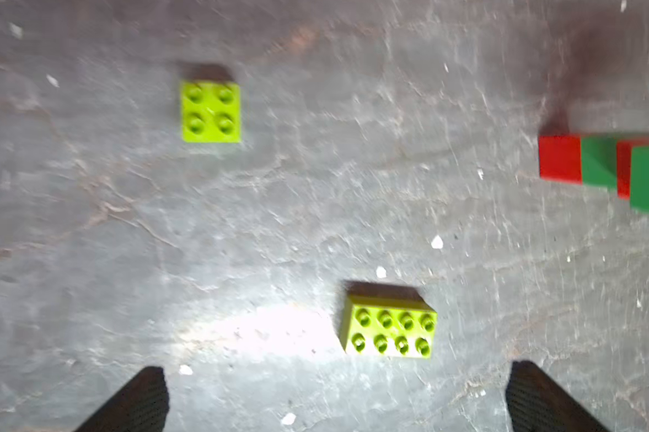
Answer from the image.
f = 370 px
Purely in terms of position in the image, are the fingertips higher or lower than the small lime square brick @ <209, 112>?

lower

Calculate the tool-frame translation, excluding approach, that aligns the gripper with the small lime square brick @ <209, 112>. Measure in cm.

7.3 centimeters to the left and 2.1 centimeters up

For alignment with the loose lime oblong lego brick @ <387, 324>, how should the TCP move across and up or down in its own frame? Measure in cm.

3.4 centimeters to the right and 11.2 centimeters down

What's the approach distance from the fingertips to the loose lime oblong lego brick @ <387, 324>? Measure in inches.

around 4.7 inches

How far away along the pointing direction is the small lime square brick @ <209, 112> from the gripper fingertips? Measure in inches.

around 5.6 inches

